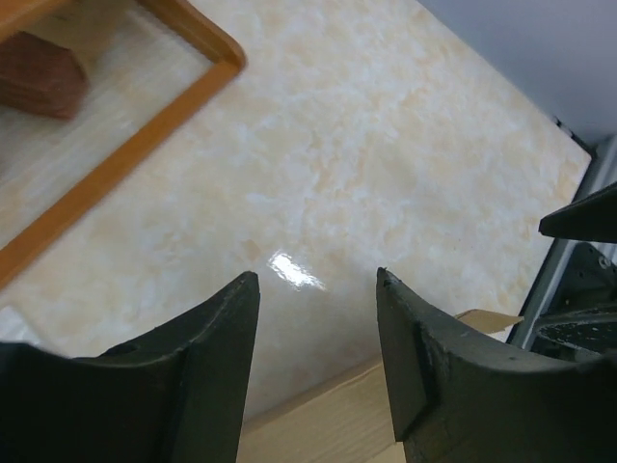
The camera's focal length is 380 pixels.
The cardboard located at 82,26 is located 298 millimeters from the end effector's fingertips.
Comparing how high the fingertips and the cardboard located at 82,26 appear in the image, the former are lower.
